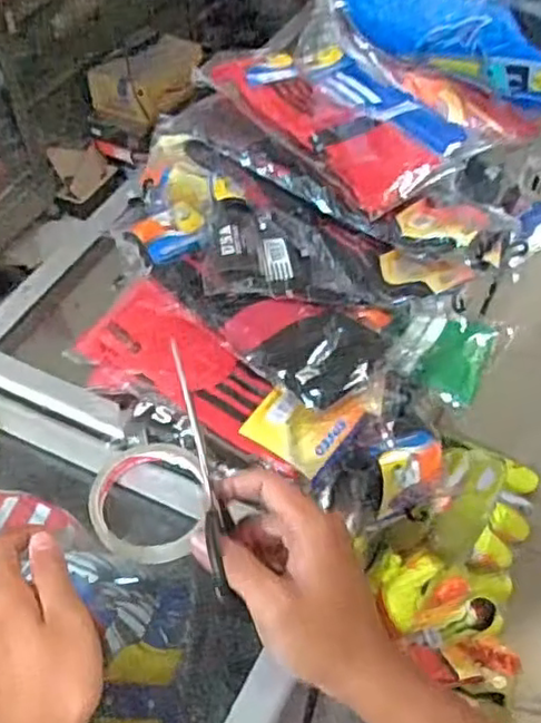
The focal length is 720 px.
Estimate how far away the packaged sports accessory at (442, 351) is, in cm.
59.9
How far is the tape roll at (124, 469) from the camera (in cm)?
52.2
